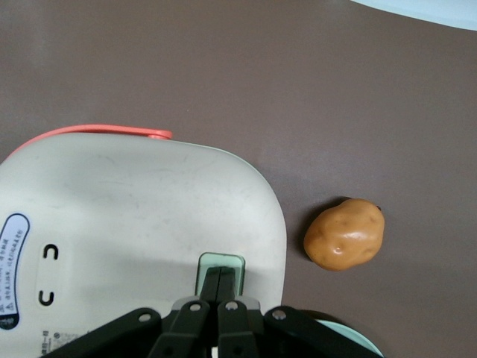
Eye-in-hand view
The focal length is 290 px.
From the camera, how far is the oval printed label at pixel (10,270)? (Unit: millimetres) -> 154 mm.
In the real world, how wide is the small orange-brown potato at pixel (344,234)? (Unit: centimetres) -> 6.5 cm.
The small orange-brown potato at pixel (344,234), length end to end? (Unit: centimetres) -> 9.1 cm.
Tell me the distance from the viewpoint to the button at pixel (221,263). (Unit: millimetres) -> 156 mm.
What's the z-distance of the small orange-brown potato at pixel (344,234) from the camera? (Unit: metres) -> 0.291 m.
